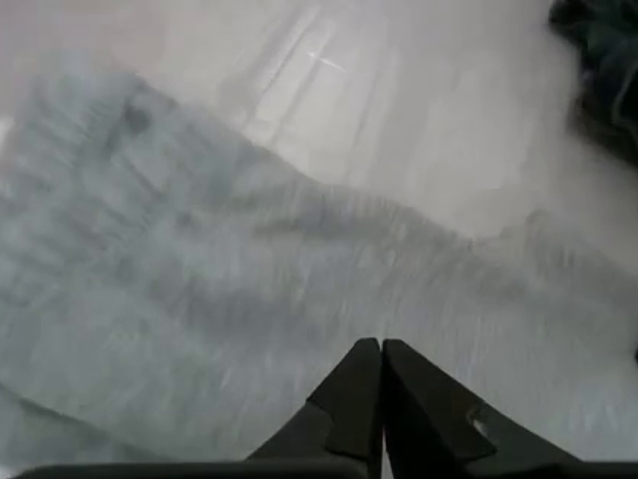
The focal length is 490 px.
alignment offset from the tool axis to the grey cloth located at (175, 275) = Left 6.1 cm, then up 0.2 cm.
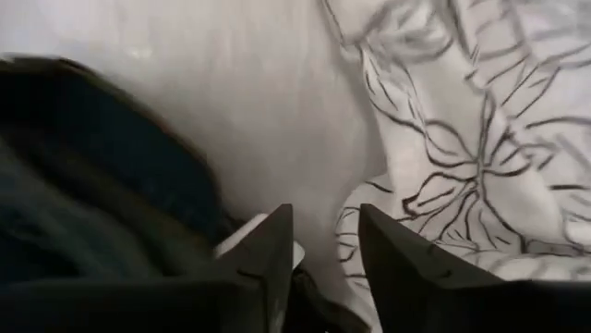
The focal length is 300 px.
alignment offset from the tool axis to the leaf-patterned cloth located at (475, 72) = Right 7.1 cm, then up 4.9 cm.
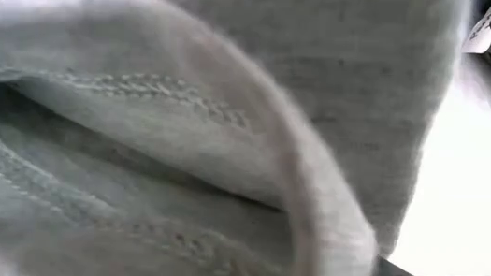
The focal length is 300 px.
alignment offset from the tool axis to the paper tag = Right 15.3 cm, then up 6.2 cm.
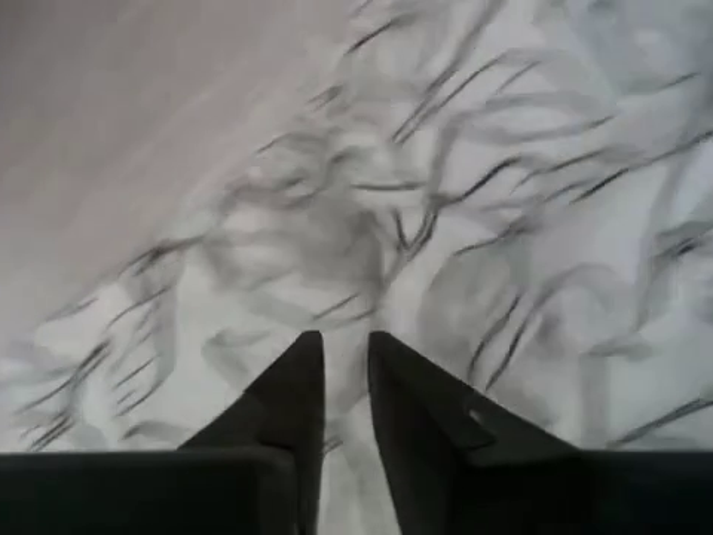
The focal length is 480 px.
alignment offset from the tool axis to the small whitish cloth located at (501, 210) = Right 6.1 cm, then up 1.8 cm.
